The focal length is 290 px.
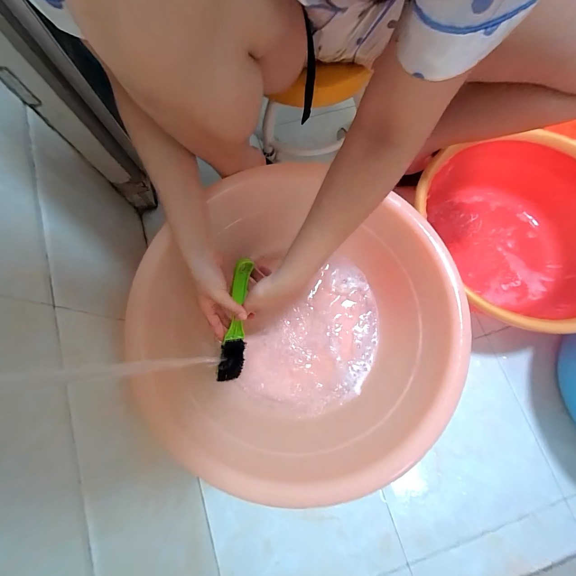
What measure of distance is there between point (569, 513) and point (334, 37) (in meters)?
0.853

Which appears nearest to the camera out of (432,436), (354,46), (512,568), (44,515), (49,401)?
(44,515)

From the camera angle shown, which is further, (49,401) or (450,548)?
(450,548)

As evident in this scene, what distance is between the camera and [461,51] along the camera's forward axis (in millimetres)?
190

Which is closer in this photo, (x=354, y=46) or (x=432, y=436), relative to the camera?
(x=432, y=436)

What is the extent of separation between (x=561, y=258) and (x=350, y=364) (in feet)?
1.563

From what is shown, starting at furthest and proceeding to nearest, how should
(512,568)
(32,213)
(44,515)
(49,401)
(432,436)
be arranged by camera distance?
(512,568) > (432,436) > (32,213) > (49,401) > (44,515)

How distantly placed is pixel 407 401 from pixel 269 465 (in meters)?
0.215

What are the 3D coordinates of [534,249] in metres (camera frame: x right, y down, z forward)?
(0.522, -0.082, 0.605)

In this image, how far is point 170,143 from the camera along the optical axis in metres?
0.355

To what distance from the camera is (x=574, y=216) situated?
558 mm

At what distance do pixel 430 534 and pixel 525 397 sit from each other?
0.304 metres

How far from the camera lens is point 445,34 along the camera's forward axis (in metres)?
0.183

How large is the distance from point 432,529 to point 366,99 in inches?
25.51

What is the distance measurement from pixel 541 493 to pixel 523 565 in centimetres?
11.5

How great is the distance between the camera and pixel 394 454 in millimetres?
366

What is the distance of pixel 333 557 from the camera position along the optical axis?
47.3 cm

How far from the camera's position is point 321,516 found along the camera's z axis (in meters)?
0.495

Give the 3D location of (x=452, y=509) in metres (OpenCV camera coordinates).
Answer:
(0.285, 0.385, 0.495)

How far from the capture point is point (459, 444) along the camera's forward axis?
528 millimetres

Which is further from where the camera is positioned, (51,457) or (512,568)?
(512,568)

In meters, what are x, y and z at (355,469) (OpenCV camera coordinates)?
(0.088, 0.238, 0.374)

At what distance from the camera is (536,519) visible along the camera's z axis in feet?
1.596
